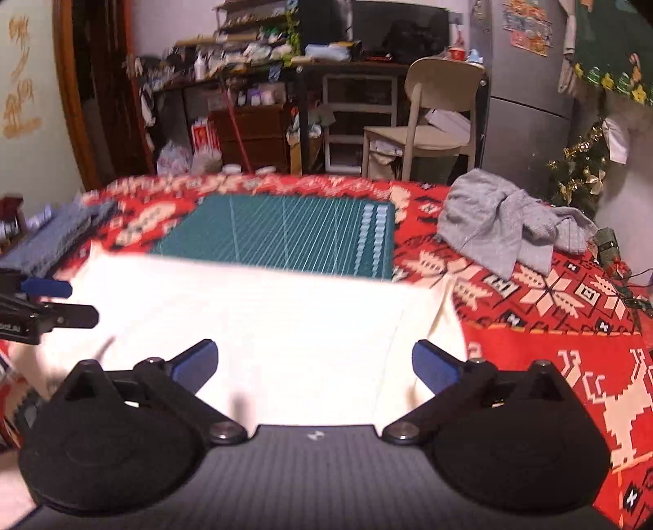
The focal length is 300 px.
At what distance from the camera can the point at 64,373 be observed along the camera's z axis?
0.189 meters

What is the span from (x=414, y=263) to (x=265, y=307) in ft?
0.538

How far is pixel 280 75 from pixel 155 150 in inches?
41.77

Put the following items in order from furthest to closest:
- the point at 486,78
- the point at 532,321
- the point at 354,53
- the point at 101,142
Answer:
the point at 101,142, the point at 354,53, the point at 486,78, the point at 532,321

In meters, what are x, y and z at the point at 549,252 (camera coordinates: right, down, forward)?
(0.292, -0.020, 0.293)

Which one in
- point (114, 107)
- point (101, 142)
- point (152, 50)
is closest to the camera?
point (152, 50)

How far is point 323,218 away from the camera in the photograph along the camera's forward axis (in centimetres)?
39.8

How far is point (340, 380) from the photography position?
19.1 cm

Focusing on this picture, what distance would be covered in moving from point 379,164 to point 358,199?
129.6 centimetres

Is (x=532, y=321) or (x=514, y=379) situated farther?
(x=532, y=321)

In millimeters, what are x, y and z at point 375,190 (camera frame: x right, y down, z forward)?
(98, -128, 475)

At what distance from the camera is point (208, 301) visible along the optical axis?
0.259 meters

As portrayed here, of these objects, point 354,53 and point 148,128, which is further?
point 148,128

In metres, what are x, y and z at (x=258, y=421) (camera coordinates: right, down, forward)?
(-0.035, 0.096, 0.170)

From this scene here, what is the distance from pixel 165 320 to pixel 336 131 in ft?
5.917

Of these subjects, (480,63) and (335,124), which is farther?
(335,124)

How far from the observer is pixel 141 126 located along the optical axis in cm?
165.7

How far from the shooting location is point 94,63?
1738 millimetres

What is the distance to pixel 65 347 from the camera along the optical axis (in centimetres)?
21.1

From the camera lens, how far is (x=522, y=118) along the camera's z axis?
109.7 cm

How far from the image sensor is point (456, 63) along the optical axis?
0.732m

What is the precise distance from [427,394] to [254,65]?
6.011ft

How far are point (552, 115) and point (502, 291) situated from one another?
1.485 meters
